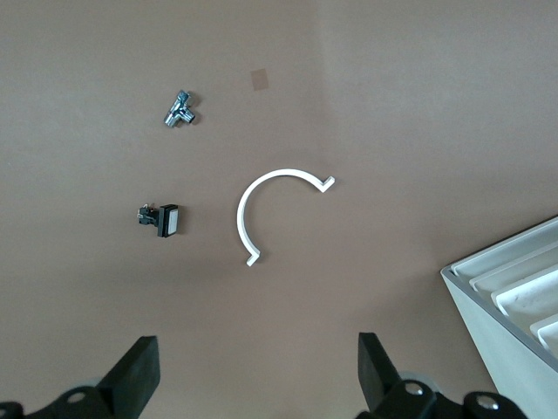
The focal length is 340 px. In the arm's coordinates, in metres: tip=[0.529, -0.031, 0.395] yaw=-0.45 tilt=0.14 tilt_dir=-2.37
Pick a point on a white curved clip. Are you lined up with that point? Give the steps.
White curved clip: at (324, 185)
Going straight down, the gripper lands at: (286, 198)
Error right in the picture ≈ 0.060 m
Error up in the picture ≈ 0.023 m
Picture right, in the arm's axes = (cos(yaw), sin(yaw)) = (cos(-0.45), sin(-0.45)) = (0.900, -0.435)
Picture up, in the arm's axes = (-sin(yaw), cos(yaw)) = (0.435, 0.900)
Move = error right × picture right + error up × picture up = 0.060 × (0.900, -0.435) + 0.023 × (0.435, 0.900) = (0.064, -0.005) m
New position = tip + move = (0.529, -0.031) + (0.064, -0.005) = (0.593, -0.036) m
Length of the move = √(0.064² + (-0.005)²) = 0.064 m
Lined up (within 0.02 m)? 0.064 ≥ 0.02, so no
